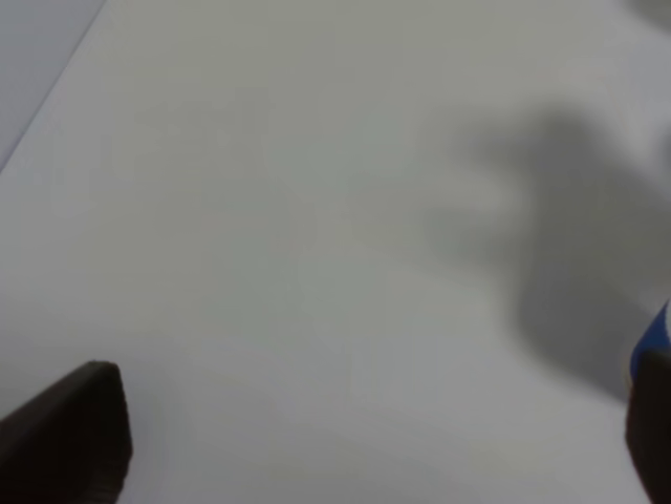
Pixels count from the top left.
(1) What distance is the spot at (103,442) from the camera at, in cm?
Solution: approx. 10.0 cm
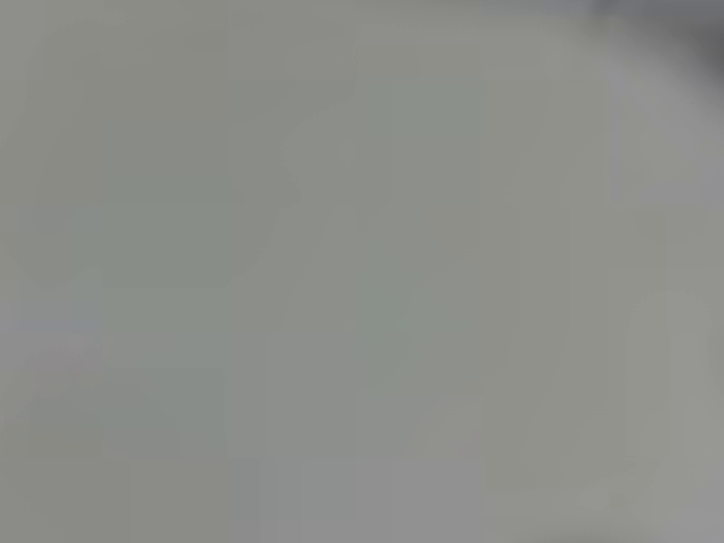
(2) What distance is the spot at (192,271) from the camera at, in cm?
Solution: approx. 44.6 cm
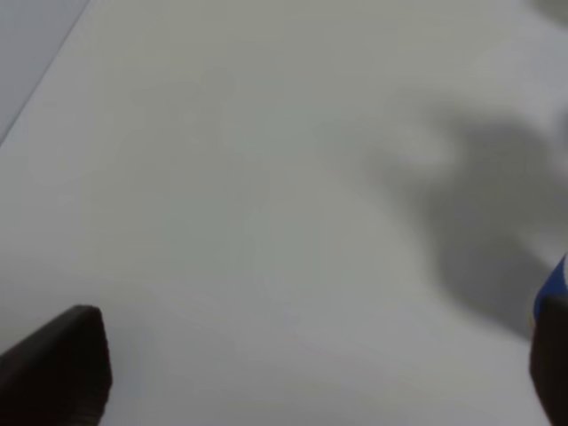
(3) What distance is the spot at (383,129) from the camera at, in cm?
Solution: approx. 47.5 cm
